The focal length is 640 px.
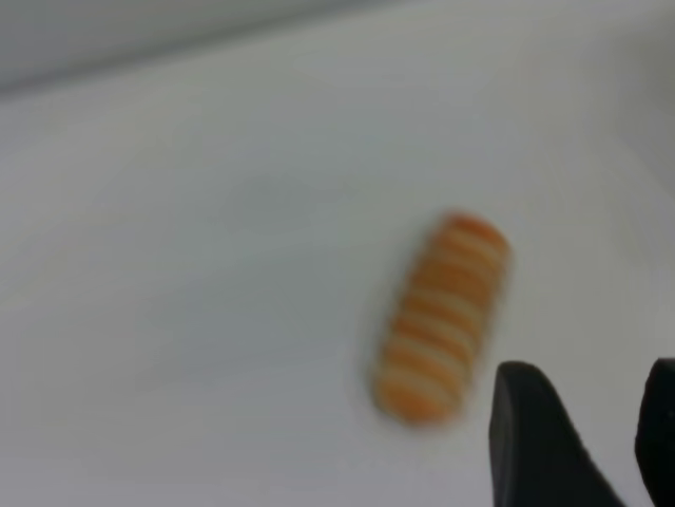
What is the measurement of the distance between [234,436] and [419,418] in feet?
0.400

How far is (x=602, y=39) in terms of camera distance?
57.2cm

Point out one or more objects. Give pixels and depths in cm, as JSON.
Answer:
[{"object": "bread", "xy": [442, 318], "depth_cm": 40.7}]

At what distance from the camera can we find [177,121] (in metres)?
0.545

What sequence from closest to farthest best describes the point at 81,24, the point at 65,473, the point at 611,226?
1. the point at 65,473
2. the point at 611,226
3. the point at 81,24

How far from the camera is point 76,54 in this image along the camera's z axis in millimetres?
574

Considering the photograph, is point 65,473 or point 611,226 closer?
point 65,473

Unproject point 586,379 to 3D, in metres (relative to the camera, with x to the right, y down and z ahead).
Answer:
(0.160, 0.078, 0.431)

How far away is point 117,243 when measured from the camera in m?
0.491

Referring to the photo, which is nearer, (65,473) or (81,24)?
(65,473)

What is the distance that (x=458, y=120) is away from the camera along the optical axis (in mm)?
536

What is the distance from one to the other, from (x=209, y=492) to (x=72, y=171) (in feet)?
0.921

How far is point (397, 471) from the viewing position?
1.341 feet

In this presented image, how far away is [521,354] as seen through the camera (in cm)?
44.1

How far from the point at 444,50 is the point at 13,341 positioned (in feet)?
1.371

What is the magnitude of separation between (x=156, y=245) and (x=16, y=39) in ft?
0.766

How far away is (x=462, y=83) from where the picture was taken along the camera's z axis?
1.817ft

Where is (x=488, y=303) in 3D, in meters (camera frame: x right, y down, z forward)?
(0.094, 0.028, 0.423)
